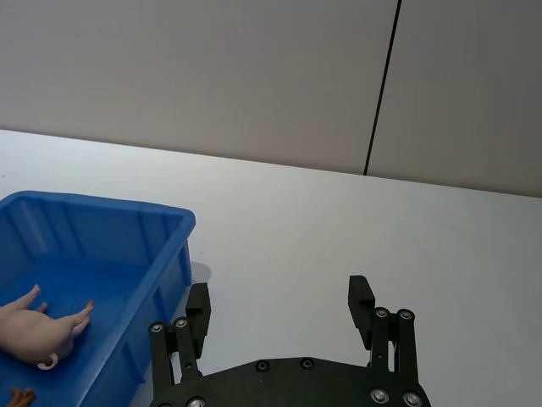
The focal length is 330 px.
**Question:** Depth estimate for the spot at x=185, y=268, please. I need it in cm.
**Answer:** 29.5 cm

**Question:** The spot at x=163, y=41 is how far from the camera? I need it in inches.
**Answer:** 18.0 in

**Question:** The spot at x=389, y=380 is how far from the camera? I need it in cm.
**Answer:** 10.0 cm

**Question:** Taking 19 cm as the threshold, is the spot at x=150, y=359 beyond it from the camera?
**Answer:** yes

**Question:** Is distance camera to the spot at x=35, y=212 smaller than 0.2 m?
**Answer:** no

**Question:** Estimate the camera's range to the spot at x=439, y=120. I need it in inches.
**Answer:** 17.2 in

